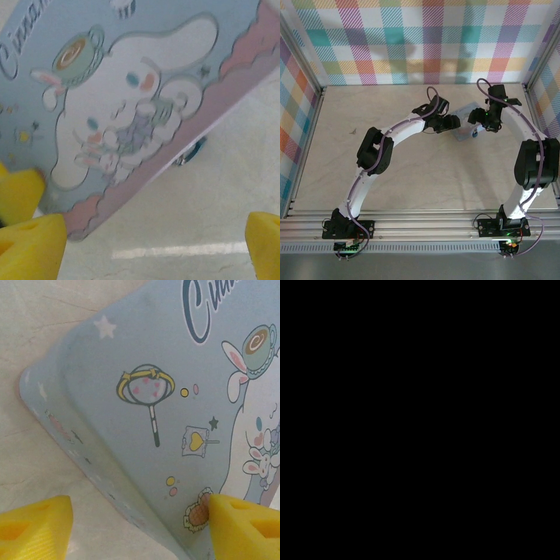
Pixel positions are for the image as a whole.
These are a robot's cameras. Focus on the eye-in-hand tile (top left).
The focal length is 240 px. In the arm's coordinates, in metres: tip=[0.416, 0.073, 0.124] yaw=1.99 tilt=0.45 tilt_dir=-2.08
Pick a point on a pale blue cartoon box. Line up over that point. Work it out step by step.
Pale blue cartoon box: pixel (142, 81)
Where the gripper would land: (191, 164)
Gap right in the image ≈ -0.014 m
Gap up in the image ≈ 0.060 m
Image right, in the arm's axes = (cos(yaw), sin(yaw)) = (cos(1.99), sin(1.99)) = (-0.407, 0.913)
Image up, in the arm's axes = (-sin(yaw), cos(yaw)) = (-0.913, -0.407)
Move = gap right × image right + gap up × image up = -0.014 × (-0.407, 0.913) + 0.060 × (-0.913, -0.407) = (-0.049, -0.037) m
Goal = tip + move = (0.416, 0.073) + (-0.049, -0.037) = (0.367, 0.036) m
Length of the move = √((-0.049)² + (-0.037)²) = 0.061 m
Already lined up (within 0.02 m)? 0.061 ≥ 0.02, so no
